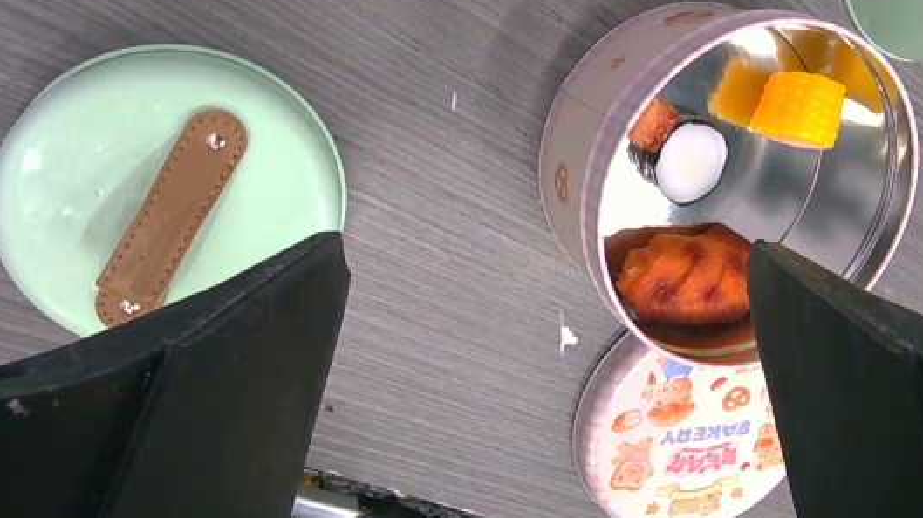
Query: When the wrist drifts left in the image from above the printed lid near (677, 440), is it going toward or away from the mint-green lid near (79, 161)?
Result: toward
Query: In 'from the camera, the printed lid near (677, 440) is on the ___ of the mint-green lid near (79, 161)', which option is correct, right or left?
Result: right
Query: If the left half of the photo were blacked out, could you still see the part of the round lunch box tin near (836, 204)?
Result: yes
Query: Scanning this photo from bottom to top, which of the printed lid near (677, 440) or the mint-green lid near (79, 161) do you reach last?
Result: the mint-green lid
